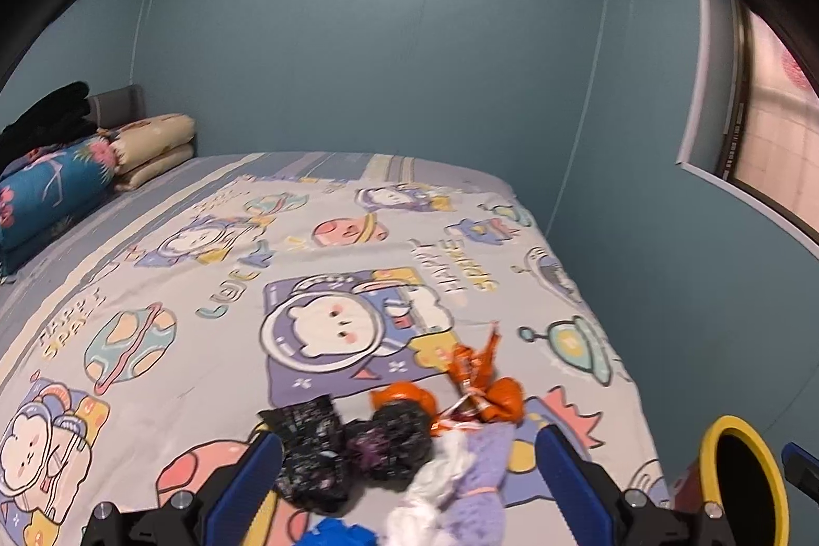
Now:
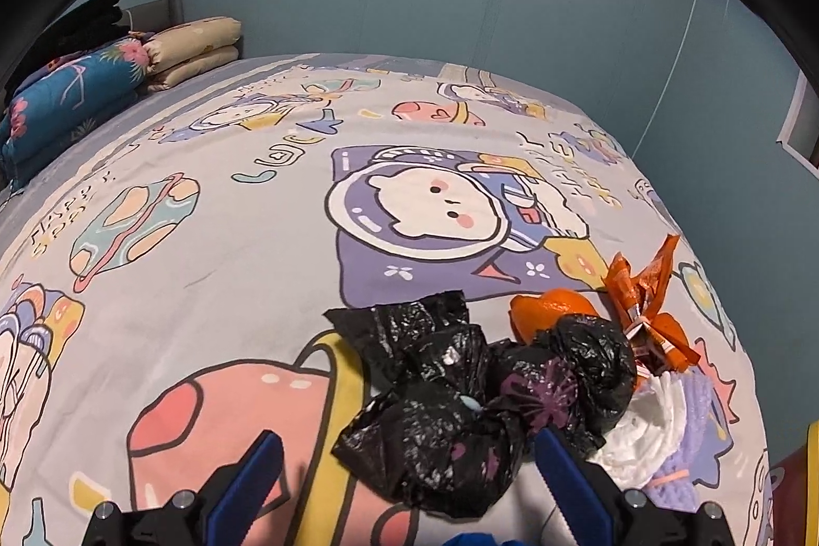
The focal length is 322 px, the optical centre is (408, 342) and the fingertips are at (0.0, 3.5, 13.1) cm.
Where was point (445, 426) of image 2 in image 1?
[312, 465]
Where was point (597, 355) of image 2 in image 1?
[398, 424]
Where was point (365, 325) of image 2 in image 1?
[279, 418]
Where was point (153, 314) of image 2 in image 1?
[159, 414]
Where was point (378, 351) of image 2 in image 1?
[287, 432]
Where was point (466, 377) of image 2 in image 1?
[328, 441]
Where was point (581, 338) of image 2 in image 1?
[392, 415]
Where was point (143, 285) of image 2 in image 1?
[149, 394]
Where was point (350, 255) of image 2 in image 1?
[275, 373]
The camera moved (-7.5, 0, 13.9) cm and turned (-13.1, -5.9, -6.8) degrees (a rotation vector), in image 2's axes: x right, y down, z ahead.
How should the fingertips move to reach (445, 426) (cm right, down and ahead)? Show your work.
Same point in image 1: (312, 465)
Lens distortion: too large to triangulate
Depth by eye ~ 12.0 cm
Right of the camera = (x - centre x) * depth / focal length = (445 - 408) * 12.0 / 322 = 1.4 cm
Down from the camera = (y - centre y) * depth / focal length = (426 - 342) * 12.0 / 322 = 3.1 cm
From the fingertips = (right, down, depth) - fingertips = (1.4, 3.1, 12.0) - (0.0, 3.5, 13.1) = (1.4, -0.4, -1.1) cm
Would the fingertips close on that exact spot? yes
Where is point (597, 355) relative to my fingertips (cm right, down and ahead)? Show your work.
Same point in image 1: (398, 424)
Lens distortion: too large to triangulate
Depth by eye ~ 13.7 cm
Right of the camera ~ 9.2 cm
Down from the camera ~ 0.6 cm
From the fingertips = (right, down, depth) - fingertips = (9.2, 0.6, 13.7) - (0.0, 3.5, 13.1) = (9.2, -2.9, 0.6) cm
Would the fingertips close on that exact spot? no
